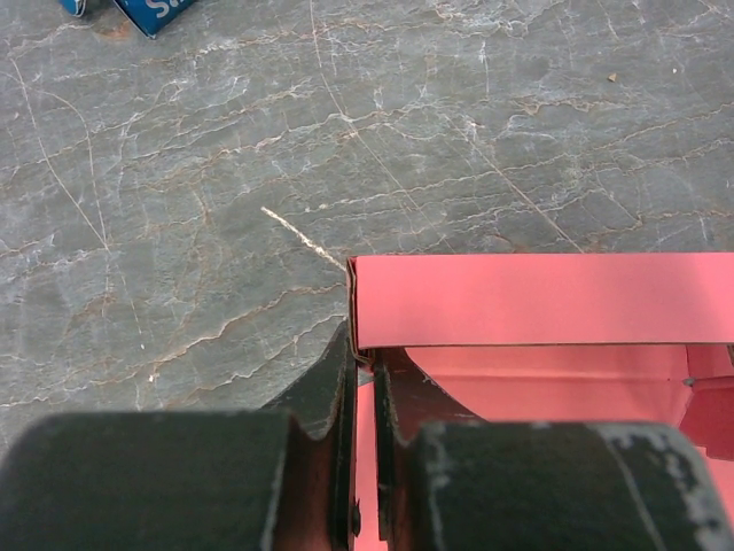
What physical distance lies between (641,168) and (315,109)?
0.491 ft

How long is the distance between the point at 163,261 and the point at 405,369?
0.144 metres

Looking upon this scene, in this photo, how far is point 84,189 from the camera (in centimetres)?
21.4

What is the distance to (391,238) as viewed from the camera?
0.196 meters

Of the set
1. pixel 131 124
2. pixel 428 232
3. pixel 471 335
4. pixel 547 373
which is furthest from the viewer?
pixel 131 124

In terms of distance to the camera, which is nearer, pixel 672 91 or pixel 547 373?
pixel 547 373

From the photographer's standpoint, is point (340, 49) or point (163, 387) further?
point (340, 49)

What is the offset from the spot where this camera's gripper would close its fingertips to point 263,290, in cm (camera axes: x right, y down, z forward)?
(-4.6, -1.3, 4.5)

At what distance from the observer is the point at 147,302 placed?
197mm

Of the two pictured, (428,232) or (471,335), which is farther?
(428,232)

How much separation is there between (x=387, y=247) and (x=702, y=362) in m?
0.130

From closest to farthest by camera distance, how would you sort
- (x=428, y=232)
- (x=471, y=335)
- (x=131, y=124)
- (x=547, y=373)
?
(x=471, y=335) → (x=547, y=373) → (x=428, y=232) → (x=131, y=124)

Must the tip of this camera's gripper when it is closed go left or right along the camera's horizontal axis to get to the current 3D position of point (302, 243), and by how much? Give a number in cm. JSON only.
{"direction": "left", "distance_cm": 2.9}

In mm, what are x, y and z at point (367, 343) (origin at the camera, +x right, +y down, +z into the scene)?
(-2, 15, 103)

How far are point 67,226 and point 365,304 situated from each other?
0.591 feet

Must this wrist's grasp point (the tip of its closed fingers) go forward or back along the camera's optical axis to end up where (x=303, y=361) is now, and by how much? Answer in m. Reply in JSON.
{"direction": "forward", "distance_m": 0.037}

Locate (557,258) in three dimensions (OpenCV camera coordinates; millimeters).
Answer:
(42, -4, 103)

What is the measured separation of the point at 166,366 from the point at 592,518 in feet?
0.628

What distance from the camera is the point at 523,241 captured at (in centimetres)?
19.1

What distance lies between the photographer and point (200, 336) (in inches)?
7.55

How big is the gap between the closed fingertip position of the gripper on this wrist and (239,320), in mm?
70

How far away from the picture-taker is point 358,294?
10.5 cm

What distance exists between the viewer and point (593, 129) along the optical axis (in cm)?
20.1

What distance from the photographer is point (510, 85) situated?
210 mm

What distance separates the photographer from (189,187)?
0.688ft

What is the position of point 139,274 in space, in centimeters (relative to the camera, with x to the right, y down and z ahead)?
(-10.6, -0.1, 20.1)

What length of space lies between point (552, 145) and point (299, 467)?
19.1 centimetres
